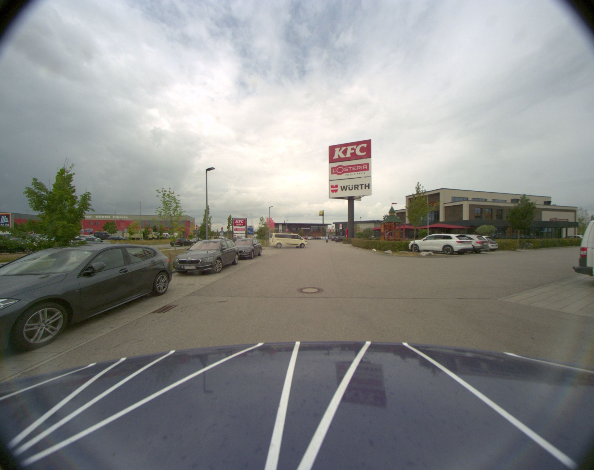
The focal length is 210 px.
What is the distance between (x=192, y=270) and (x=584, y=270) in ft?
41.4

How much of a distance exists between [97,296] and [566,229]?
65.0 meters

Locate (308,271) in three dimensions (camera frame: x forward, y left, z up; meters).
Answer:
(9.86, -0.48, -1.62)

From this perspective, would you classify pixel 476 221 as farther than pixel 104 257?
Yes

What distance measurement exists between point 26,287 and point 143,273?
1.84 m

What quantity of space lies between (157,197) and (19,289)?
14218 mm

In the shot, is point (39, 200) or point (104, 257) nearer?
point (104, 257)

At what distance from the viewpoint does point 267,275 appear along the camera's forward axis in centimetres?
920

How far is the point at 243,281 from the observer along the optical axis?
7939mm

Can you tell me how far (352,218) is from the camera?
136ft

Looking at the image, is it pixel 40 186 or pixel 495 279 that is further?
pixel 40 186

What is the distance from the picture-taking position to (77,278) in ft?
12.1

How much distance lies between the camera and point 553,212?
37976mm

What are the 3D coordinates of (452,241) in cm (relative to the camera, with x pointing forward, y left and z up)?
(1662, -1231, -29)

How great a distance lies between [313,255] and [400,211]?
3454cm

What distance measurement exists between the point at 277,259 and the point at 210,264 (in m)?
7.09

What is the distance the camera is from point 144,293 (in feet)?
16.8

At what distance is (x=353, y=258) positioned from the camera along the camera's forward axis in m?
15.3

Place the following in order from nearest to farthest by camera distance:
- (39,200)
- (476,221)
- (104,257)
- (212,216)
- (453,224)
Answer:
(104,257) < (39,200) < (476,221) < (453,224) < (212,216)

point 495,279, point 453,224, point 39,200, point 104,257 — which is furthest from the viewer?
point 453,224

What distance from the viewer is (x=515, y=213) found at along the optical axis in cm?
2409

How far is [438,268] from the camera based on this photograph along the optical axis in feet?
34.2

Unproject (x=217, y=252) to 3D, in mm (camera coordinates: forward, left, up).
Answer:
(9696, 3766, -699)
